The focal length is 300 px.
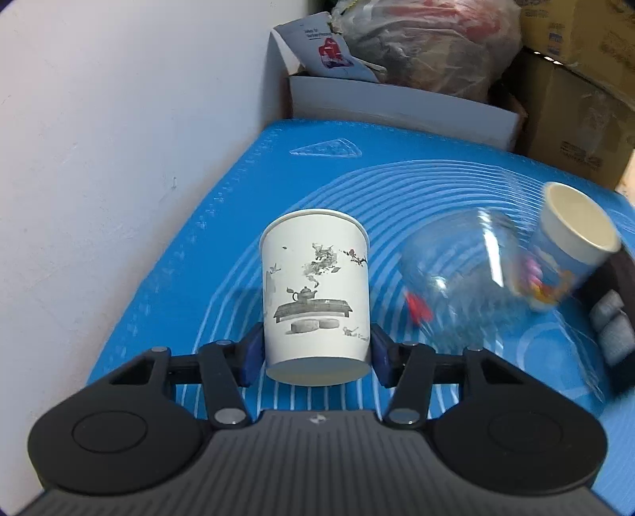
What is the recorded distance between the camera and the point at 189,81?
231mm

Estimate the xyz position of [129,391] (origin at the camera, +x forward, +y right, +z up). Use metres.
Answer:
(0.062, -0.050, -0.035)

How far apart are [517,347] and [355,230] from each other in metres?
0.146

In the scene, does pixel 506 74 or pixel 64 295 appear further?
pixel 506 74

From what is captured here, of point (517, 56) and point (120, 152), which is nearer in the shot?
point (120, 152)

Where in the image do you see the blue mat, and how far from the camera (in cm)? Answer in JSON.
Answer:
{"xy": [246, 206], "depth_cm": 27.6}

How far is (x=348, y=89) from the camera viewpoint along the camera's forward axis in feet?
1.263

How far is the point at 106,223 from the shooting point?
0.598ft

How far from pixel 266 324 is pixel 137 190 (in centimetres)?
17.0

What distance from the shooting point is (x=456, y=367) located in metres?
0.090

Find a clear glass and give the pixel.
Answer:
(460, 286)

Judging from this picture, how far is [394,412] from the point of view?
6.2 centimetres

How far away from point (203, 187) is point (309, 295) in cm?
23.0

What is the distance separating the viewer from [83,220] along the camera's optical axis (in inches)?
6.29

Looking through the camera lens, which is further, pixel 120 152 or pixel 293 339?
pixel 120 152

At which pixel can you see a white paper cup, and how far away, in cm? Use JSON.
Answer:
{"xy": [316, 294], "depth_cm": 12.6}

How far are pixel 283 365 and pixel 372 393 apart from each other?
6.8 centimetres

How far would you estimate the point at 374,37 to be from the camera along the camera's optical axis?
0.361 meters

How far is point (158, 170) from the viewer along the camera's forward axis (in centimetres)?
22.8

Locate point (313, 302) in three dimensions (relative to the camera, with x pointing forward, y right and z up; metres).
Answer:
(0.124, -0.002, -0.018)
